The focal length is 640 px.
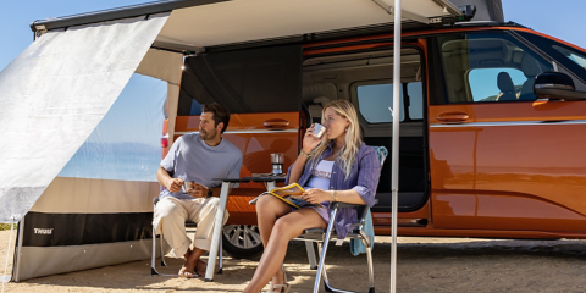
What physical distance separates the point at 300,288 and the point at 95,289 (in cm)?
138

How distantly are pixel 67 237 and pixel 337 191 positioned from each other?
2206mm

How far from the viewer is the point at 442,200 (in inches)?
178

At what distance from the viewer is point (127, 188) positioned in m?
5.19

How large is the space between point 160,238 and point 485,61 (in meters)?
2.97

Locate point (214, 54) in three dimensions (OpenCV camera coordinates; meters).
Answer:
(-0.68, -0.79, 5.40)

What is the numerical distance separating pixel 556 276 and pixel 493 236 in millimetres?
440

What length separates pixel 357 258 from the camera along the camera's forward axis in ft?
18.5

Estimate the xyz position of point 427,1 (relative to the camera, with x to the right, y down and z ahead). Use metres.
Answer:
(0.86, -0.93, 4.16)

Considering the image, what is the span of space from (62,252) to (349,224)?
227 centimetres

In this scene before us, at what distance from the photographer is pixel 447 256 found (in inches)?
214

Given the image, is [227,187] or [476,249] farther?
[476,249]

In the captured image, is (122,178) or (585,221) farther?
(122,178)

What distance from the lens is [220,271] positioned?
4851mm

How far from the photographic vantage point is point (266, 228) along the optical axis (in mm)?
3773

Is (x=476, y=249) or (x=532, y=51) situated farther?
(x=476, y=249)

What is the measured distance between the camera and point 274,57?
510 centimetres

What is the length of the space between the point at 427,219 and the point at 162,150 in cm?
230

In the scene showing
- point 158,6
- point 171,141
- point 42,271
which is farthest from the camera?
point 171,141

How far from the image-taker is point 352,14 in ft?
14.6

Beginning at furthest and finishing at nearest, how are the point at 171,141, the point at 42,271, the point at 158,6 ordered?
the point at 171,141, the point at 42,271, the point at 158,6

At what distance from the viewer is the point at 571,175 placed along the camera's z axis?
14.1ft

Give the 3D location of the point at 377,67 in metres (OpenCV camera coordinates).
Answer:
(0.79, -0.75, 6.13)
